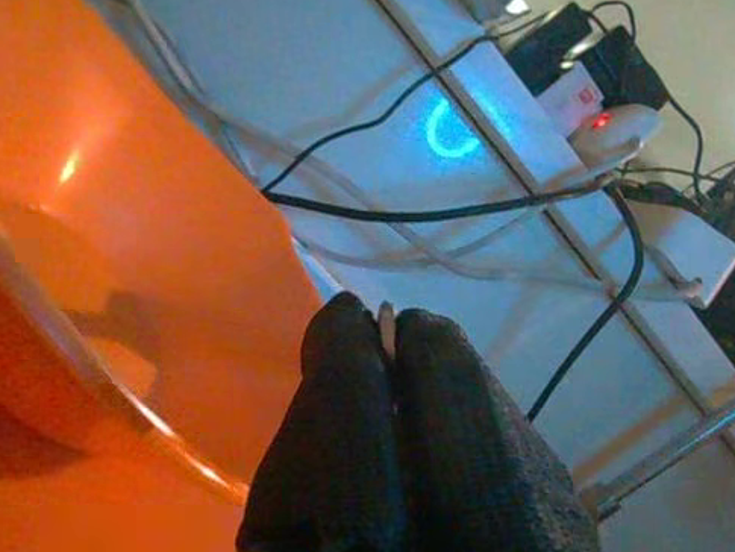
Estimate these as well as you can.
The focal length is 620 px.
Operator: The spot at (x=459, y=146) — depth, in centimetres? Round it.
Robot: about 48 centimetres
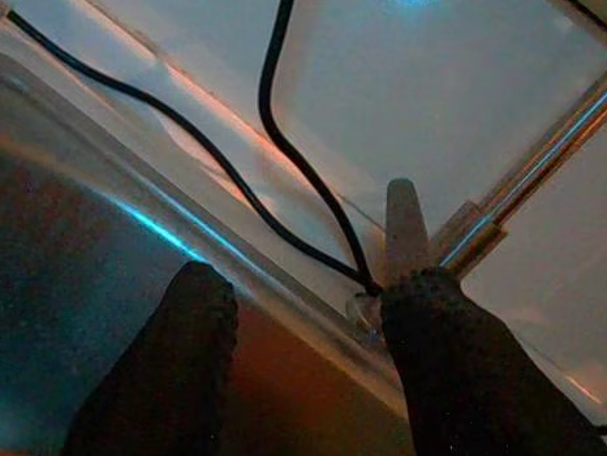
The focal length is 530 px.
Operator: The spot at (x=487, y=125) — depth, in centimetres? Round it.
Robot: about 30 centimetres
